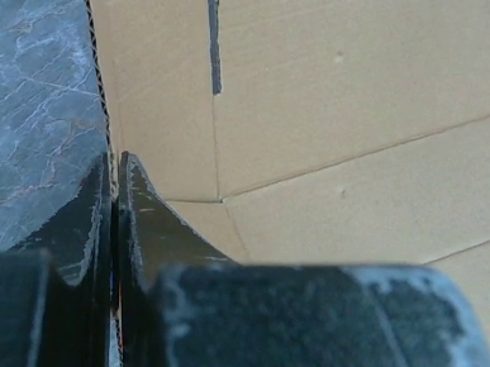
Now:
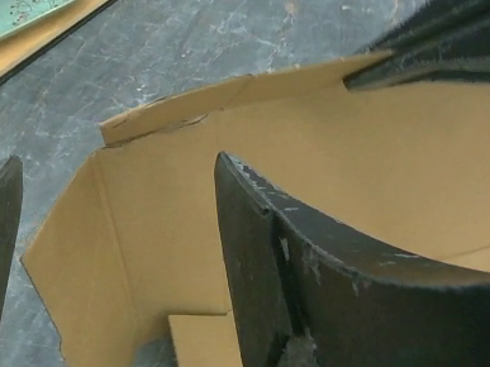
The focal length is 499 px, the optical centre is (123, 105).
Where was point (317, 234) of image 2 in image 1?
on the gripper
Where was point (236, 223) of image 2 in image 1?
on the gripper
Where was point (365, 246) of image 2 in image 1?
on the gripper
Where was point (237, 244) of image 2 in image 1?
on the gripper
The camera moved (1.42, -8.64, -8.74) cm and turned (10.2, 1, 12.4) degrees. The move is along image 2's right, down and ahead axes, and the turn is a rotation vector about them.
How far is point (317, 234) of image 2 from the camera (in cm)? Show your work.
Same point in image 1: it moves with the camera, so can't triangulate
Depth by eye ≈ 9.1 cm
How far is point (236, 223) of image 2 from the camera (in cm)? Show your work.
Same point in image 1: it moves with the camera, so can't triangulate
Depth by eye ≈ 12.5 cm
